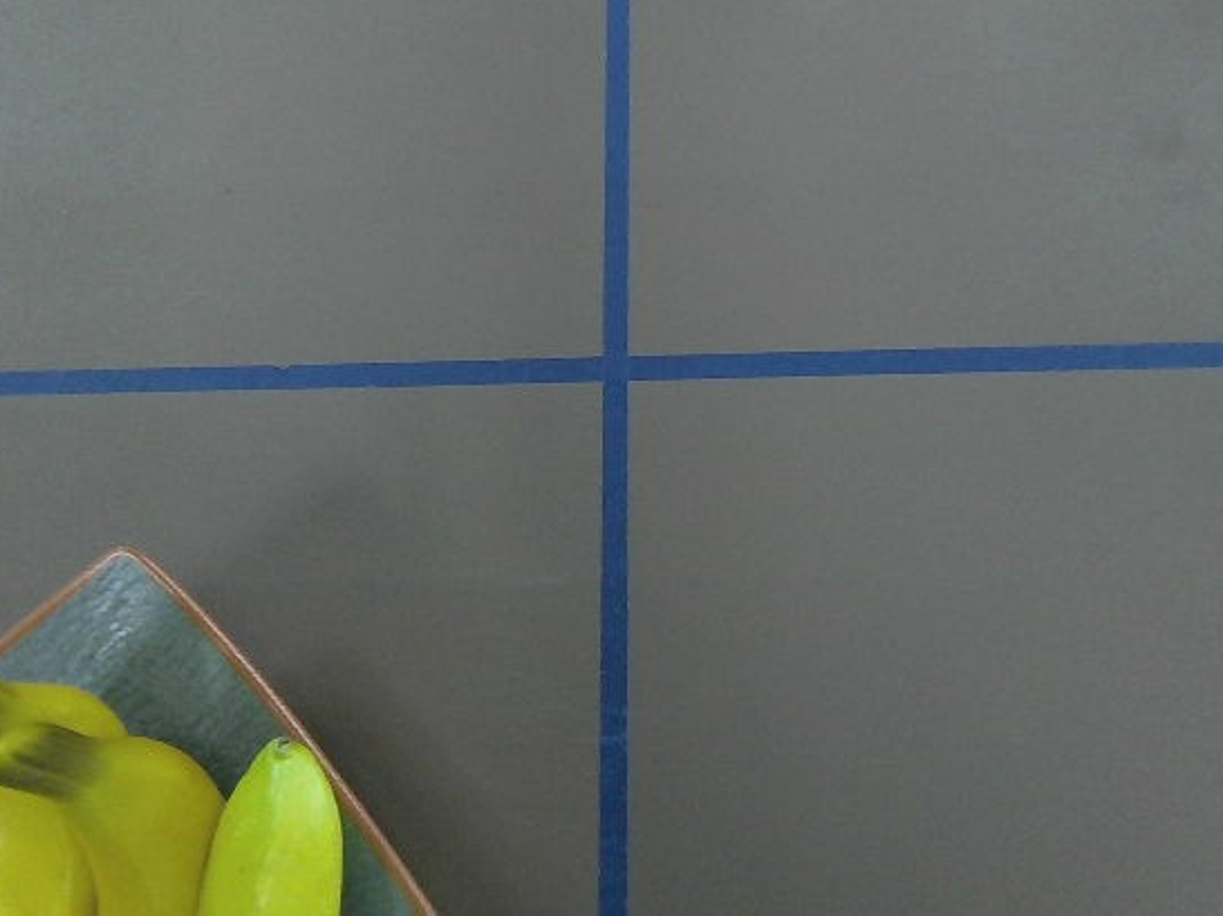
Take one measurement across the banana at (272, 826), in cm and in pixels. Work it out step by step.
Actual span ≈ 3.4 cm
Edges: (218, 826), (339, 826)
Apparent span = 339 - 218 = 121 px
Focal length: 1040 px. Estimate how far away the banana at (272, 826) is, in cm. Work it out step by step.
Depth = focal length * actual span / apparent span = 1040 * 3.4 / 121 = 29.2 cm
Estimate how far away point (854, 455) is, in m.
0.395
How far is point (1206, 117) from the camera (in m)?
0.422
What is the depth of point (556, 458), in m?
0.402
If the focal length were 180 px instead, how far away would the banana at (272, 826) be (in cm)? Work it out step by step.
Depth = focal length * actual span / apparent span = 180 * 3.4 / 121 = 5.1 cm
